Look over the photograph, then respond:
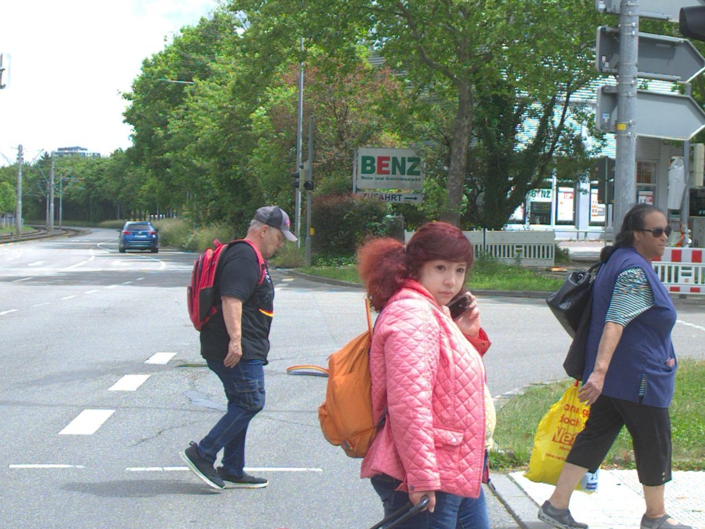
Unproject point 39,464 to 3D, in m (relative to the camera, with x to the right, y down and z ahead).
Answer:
(-1.95, 1.24, 11.30)

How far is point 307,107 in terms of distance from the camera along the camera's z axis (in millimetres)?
61617

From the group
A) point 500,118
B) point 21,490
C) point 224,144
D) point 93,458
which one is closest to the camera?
point 21,490

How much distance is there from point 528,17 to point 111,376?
25.2 m

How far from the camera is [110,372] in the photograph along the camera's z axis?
17.3 metres

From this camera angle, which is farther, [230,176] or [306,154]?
[230,176]

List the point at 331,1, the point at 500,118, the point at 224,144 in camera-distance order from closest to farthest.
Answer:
the point at 331,1, the point at 500,118, the point at 224,144

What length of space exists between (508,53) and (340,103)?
13.7m

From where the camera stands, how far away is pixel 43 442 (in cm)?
1228

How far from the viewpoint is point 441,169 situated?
55248 millimetres

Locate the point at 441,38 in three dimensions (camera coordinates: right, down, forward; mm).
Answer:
(2611, -6582, 53352)

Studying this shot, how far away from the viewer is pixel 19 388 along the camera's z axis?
51.7ft

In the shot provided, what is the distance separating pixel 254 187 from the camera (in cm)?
7451

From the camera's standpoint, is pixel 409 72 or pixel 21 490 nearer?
pixel 21 490

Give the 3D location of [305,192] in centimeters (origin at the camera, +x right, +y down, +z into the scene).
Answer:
(-155, -231, 5918)

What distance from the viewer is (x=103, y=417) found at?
13.7 meters

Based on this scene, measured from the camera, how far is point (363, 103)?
57.8 m

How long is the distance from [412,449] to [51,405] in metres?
9.40

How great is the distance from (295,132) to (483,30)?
60.3 ft

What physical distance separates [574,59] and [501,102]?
28.4 ft

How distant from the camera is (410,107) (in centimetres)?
4988

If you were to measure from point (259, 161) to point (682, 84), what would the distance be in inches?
2021

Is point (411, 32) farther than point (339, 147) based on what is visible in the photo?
No
